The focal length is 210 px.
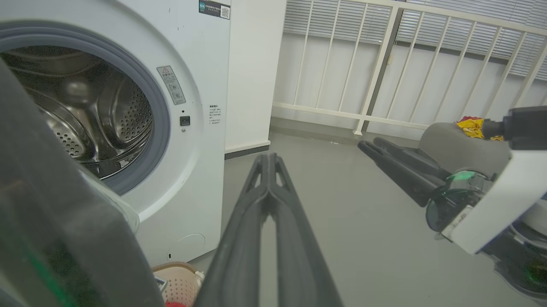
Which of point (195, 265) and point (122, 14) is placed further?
point (195, 265)

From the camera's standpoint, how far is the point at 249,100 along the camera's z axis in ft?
4.218

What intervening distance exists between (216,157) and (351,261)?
0.625m

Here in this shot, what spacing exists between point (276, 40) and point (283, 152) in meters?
0.726

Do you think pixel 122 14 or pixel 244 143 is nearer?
pixel 122 14

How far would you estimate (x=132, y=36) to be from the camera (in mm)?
368

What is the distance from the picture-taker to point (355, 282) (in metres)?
0.692

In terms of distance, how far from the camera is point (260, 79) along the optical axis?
1281mm

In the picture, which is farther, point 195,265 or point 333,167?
point 333,167

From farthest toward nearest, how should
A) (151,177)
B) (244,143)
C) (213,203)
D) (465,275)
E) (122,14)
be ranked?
(244,143), (465,275), (213,203), (151,177), (122,14)

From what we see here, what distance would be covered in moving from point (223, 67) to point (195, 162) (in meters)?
0.241

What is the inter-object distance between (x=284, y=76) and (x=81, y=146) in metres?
1.645

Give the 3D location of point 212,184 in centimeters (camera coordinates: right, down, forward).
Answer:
(-17.0, 10.6, 58.9)

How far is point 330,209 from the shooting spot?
3.338ft

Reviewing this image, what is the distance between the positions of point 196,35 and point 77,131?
1.883 ft

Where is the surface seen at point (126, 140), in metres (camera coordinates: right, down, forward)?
(-0.536, -0.022, 0.761)

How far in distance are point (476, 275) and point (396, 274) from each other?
33.1cm

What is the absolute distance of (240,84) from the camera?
1.200 metres

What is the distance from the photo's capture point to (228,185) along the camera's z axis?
1052mm

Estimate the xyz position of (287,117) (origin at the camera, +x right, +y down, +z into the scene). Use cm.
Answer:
(15.5, -31.0, 220.0)

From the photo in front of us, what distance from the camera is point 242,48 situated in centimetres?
112.5

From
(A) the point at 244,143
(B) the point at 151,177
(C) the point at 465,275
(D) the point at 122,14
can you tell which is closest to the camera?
(D) the point at 122,14

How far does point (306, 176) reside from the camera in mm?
1267
